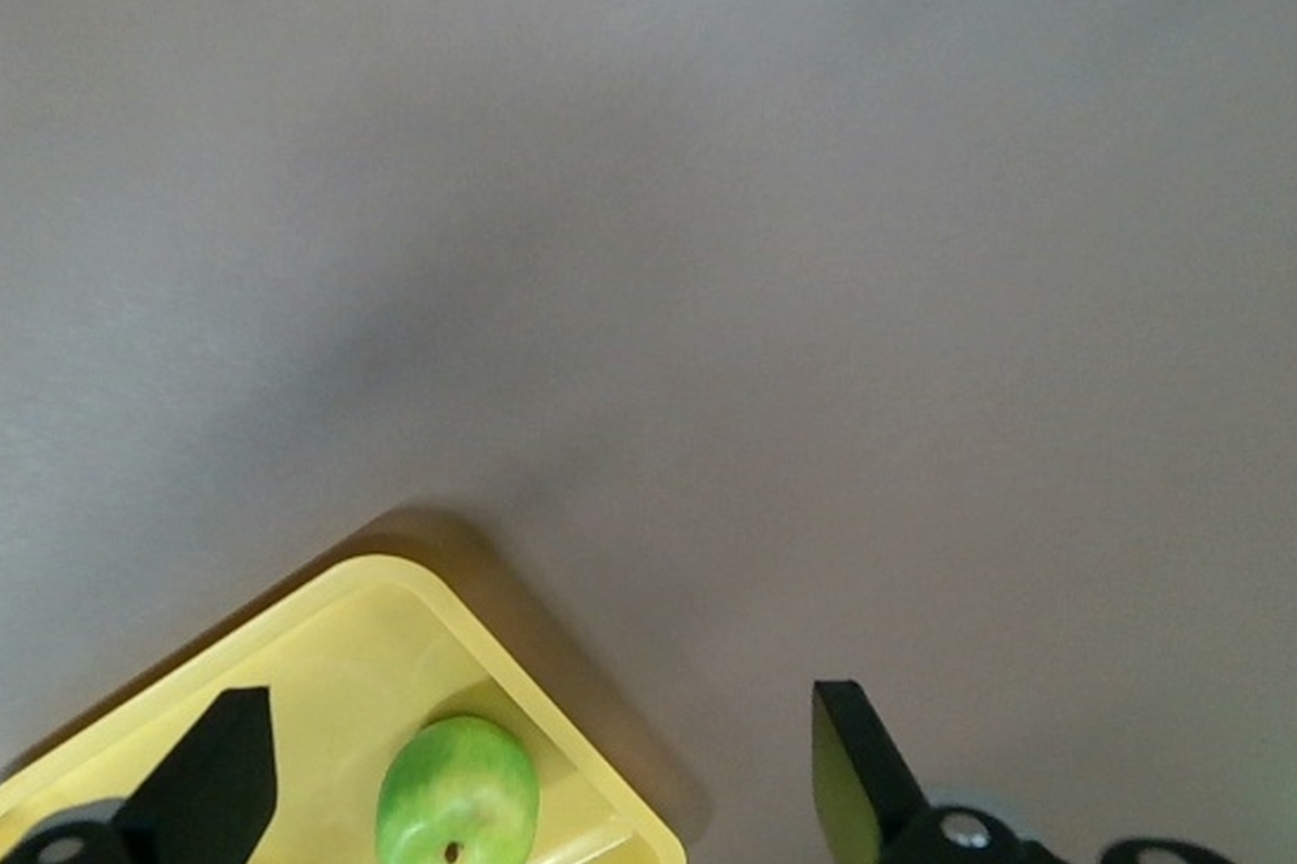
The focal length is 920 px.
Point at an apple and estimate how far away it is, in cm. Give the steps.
Location: (460, 796)
Edges: (377, 810), (538, 810)
Apparent size = 538 - 377 = 161 px
Real size ≈ 7.9 cm
Depth = focal length · real size / apparent size = 920 · 7.9 / 161 = 45.1 cm
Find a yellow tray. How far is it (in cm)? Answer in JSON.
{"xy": [370, 654], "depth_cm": 47.0}
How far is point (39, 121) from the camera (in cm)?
37.4
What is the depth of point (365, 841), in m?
0.526
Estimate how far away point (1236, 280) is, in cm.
39.6
